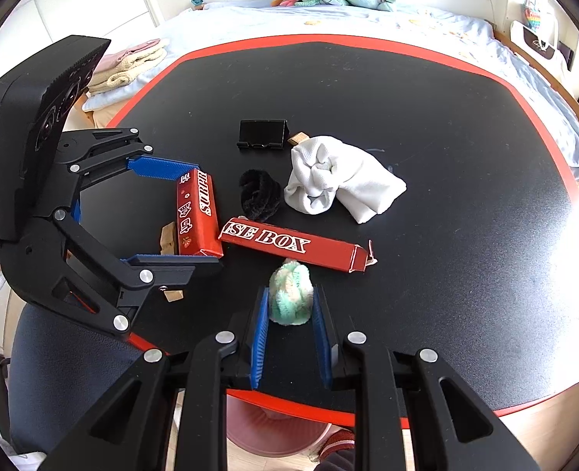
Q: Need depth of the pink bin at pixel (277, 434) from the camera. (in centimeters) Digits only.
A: 34.3
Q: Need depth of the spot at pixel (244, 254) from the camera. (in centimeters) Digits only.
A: 14.6
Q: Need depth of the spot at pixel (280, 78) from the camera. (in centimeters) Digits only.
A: 24.4
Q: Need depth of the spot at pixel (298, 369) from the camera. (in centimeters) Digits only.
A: 11.1
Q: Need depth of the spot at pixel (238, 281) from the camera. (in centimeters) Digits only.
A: 13.8
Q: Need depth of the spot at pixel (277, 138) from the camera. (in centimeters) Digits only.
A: 17.8
